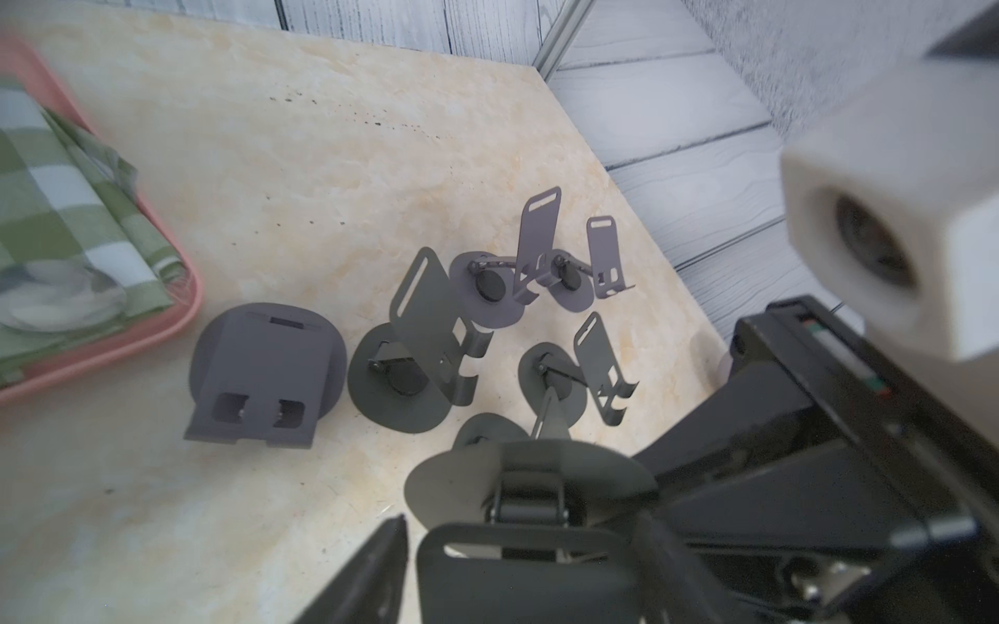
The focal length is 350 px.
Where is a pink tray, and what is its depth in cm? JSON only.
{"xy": [109, 345], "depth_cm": 18.4}
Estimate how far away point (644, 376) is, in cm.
44.4
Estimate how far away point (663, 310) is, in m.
0.536
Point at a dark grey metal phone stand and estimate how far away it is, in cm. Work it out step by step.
Pixel: (407, 384)
Edge pixels: (381, 424), (460, 302)
Span in pixels = √((460 − 381)² + (424 − 302)²) = 145 px
Actual span ≈ 10.1 cm
Depth = focal length × actual span ÷ span in pixels = 350 × 10.1 ÷ 145 = 24.4 cm
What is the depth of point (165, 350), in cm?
20.0
